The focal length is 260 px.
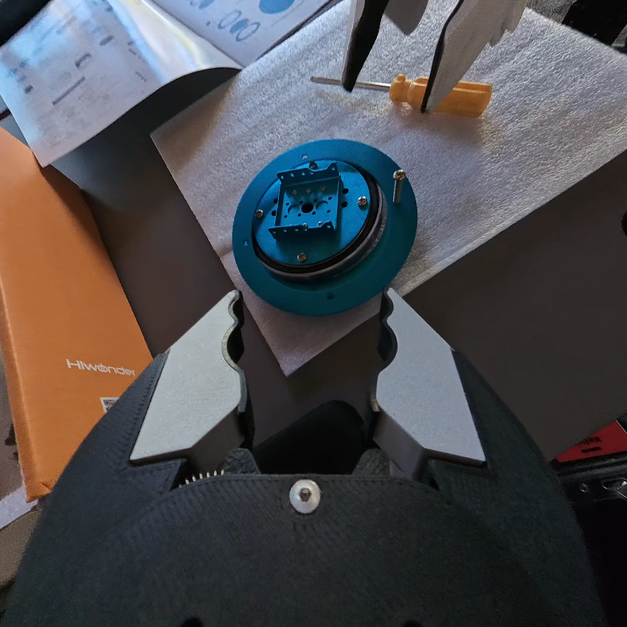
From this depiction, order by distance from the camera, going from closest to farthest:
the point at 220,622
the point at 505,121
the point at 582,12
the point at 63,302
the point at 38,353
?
the point at 220,622 → the point at 38,353 → the point at 63,302 → the point at 505,121 → the point at 582,12

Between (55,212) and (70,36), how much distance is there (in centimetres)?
25.6

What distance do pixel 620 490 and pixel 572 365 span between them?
154mm

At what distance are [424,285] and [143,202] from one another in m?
0.251

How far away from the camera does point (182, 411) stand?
2.78 inches

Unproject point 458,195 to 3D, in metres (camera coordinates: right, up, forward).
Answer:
(0.098, 0.080, 0.178)

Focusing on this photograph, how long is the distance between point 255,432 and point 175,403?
0.103m

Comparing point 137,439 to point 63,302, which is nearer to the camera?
point 137,439

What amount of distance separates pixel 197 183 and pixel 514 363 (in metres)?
0.268

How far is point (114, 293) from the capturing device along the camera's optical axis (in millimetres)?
201

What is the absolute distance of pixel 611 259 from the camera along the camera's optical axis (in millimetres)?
152

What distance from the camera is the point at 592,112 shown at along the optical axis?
0.571 ft

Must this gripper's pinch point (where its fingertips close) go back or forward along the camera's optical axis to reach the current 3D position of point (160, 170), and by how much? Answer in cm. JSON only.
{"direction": "forward", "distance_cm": 9.3}

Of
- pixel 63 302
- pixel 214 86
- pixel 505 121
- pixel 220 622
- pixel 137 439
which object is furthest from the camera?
pixel 214 86

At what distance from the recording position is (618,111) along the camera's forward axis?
171 mm

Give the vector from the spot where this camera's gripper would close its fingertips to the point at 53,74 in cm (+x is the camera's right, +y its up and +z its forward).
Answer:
(-26.8, 23.2, 11.9)

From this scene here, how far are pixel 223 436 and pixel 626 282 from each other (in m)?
0.219

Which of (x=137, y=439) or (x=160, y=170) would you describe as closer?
(x=137, y=439)

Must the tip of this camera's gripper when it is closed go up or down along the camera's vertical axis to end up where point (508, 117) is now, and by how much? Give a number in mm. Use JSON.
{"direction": "up", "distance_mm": 124}

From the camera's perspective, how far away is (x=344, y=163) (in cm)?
17.7

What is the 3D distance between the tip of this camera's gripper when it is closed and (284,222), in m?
0.055

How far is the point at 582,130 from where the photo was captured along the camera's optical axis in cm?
17.2

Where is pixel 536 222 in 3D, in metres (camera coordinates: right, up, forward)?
(0.140, 0.057, 0.165)

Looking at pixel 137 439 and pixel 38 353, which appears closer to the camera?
pixel 137 439

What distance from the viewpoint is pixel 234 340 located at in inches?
4.05

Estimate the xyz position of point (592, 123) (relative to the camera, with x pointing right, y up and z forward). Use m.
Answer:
(0.182, 0.124, 0.172)

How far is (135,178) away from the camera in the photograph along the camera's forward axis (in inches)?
9.81
